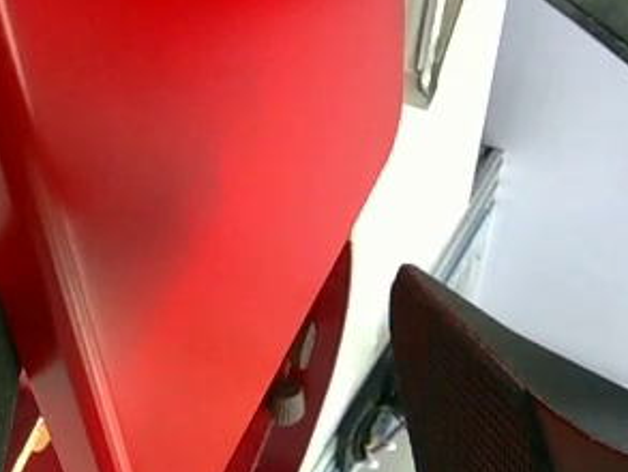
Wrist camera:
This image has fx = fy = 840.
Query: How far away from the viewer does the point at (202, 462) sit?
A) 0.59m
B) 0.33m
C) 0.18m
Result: C
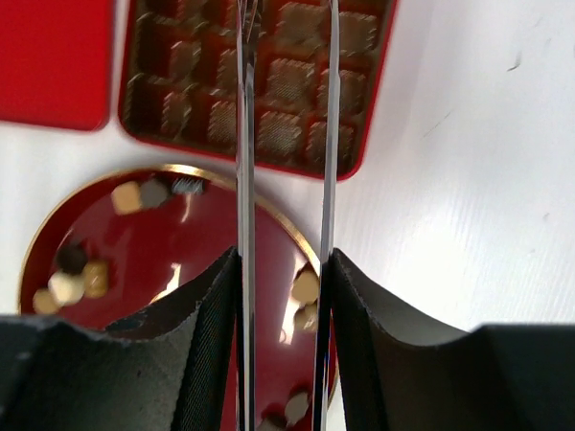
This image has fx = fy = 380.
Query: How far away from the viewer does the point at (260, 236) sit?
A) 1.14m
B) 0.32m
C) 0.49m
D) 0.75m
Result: B
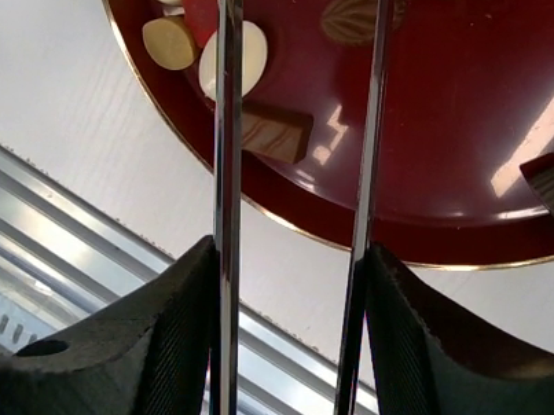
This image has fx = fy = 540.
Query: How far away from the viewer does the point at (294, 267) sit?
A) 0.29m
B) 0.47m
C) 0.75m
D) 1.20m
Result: A
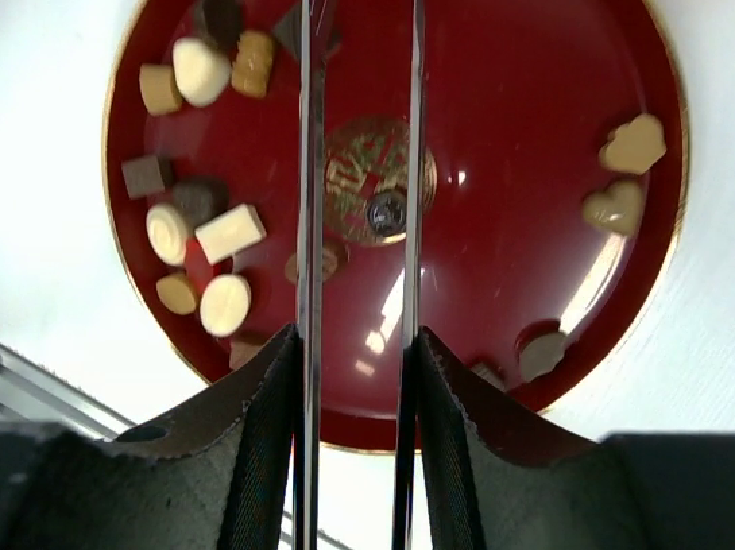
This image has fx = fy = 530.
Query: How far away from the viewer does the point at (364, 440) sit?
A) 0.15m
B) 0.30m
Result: B
